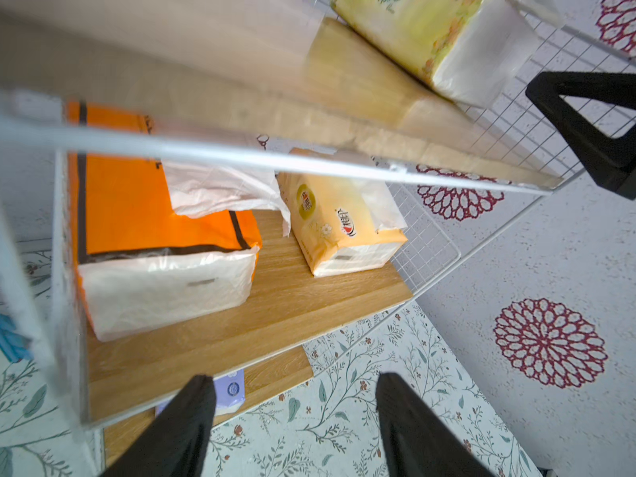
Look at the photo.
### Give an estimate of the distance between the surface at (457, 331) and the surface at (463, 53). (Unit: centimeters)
70.9

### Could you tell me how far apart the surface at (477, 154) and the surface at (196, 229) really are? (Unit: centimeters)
13.7

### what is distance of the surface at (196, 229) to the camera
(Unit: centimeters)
13.9

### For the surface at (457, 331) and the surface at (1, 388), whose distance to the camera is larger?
surface at (457, 331)

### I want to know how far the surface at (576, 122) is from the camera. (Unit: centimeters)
17.5

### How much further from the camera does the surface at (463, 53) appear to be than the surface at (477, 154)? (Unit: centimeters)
2.5

